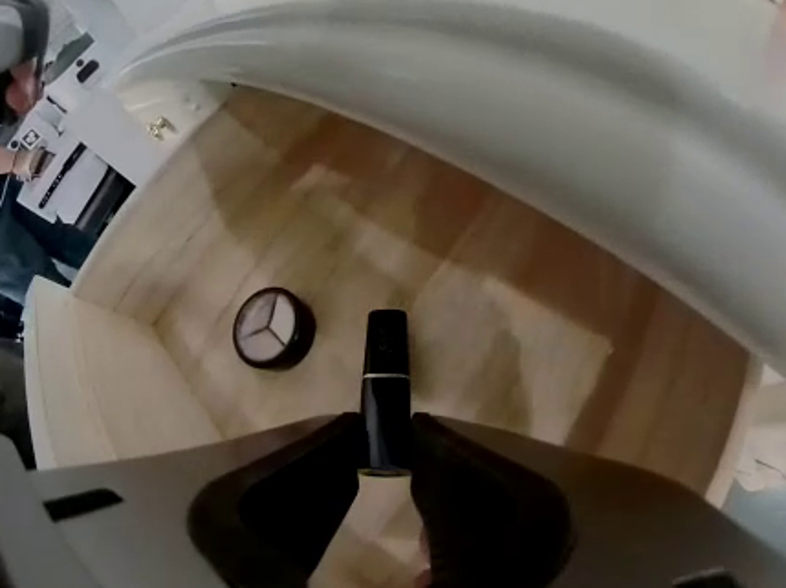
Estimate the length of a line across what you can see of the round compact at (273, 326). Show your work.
True size ≈ 4.7 cm
Endpoints: (273, 288), (273, 369)
Apparent size = 369 - 288 = 81 px
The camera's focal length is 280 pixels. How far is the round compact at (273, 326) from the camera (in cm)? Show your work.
Distance = focal length × true size / apparent size = 280 × 4.7 / 81 = 16.2 cm
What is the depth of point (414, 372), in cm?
14.2
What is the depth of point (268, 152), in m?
0.221
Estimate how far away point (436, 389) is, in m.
0.136
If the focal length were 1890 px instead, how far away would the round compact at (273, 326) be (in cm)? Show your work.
Distance = focal length × true size / apparent size = 1890 × 4.7 / 81 = 109.7 cm
